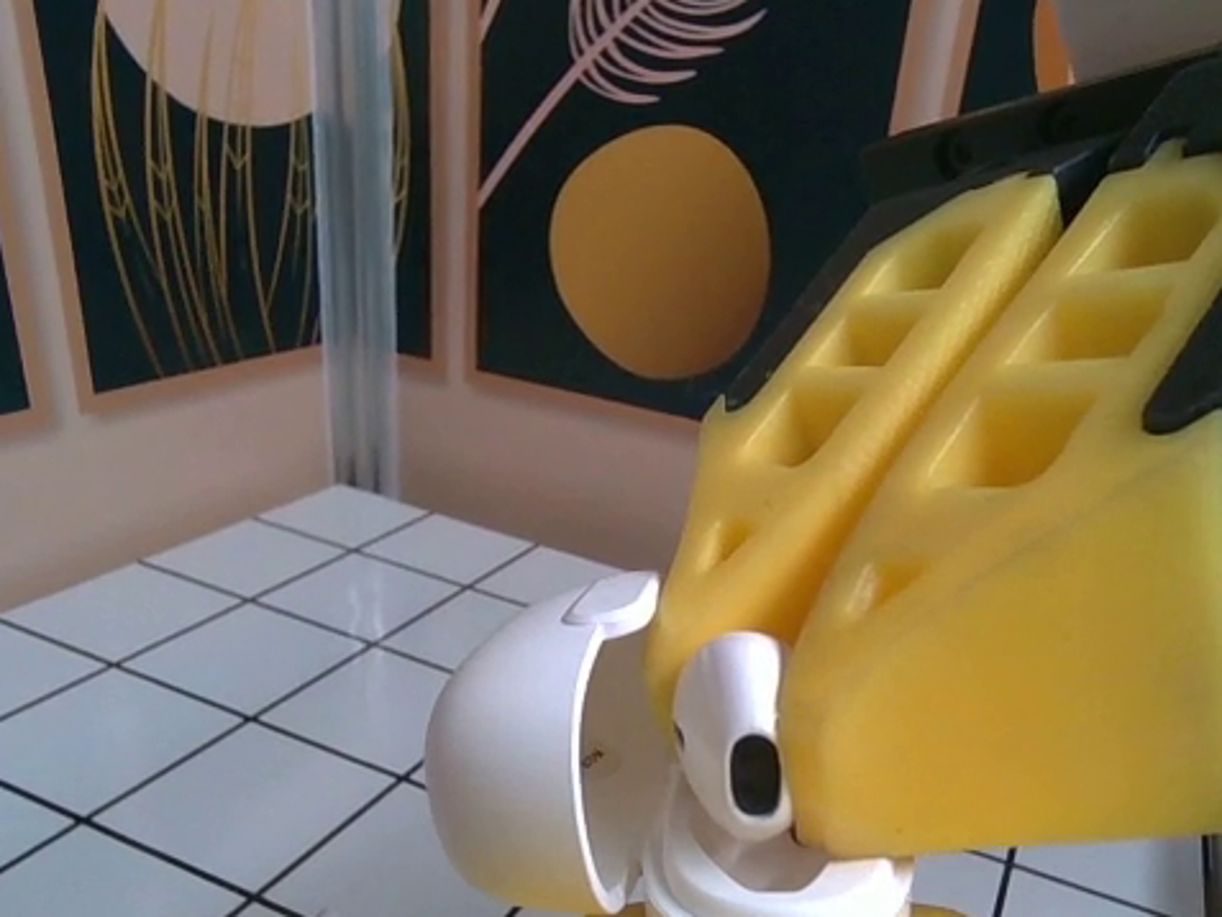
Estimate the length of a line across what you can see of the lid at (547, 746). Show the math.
Physical size ≈ 2.3 cm
Edge pixels: (534, 606), (563, 909)
Size in the image = √((563 − 534)² + (909 − 606)²) = 304 px
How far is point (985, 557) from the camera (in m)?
0.07
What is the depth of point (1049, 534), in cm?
6.7
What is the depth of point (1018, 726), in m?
0.07
